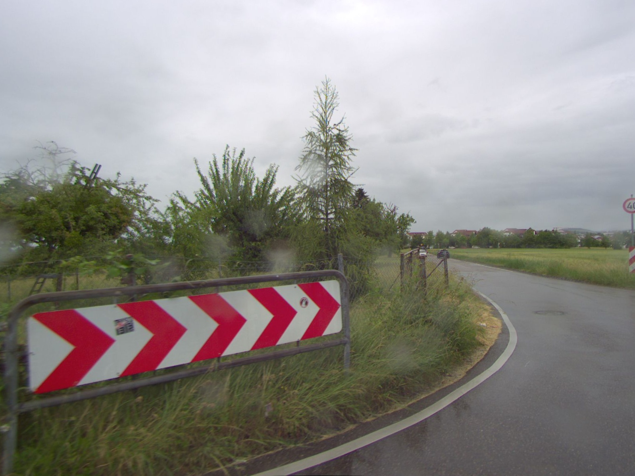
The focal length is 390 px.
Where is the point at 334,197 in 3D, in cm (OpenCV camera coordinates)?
(48, -109, 1094)

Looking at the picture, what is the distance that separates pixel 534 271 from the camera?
72.5ft

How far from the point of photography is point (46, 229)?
10.7 meters

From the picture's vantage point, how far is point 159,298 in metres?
3.05

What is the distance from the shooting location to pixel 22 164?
1195 inches

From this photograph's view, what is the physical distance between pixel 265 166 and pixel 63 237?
35.0 feet

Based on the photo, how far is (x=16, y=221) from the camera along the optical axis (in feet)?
34.7

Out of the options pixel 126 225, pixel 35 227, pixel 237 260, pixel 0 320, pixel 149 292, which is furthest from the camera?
pixel 237 260

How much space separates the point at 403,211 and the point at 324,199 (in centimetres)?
5103

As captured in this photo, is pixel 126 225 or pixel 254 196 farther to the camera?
pixel 254 196

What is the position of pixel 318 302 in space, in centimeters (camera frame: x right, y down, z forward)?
(1, 60, 379)

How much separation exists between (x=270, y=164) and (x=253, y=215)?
2576 millimetres

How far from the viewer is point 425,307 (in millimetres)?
5629

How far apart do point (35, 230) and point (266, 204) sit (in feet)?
31.3

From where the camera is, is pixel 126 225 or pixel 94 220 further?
pixel 126 225

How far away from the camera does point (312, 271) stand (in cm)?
1069

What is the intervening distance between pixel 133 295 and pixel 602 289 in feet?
59.2

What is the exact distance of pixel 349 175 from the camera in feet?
36.3

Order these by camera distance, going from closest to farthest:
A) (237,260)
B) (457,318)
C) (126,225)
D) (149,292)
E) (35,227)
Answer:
(149,292)
(457,318)
(35,227)
(126,225)
(237,260)

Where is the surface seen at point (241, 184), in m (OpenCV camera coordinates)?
(-3.45, -2.36, 17.90)

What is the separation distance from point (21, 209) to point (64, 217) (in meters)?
1.26

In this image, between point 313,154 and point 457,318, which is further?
point 313,154

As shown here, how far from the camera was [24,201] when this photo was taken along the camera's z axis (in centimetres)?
1034
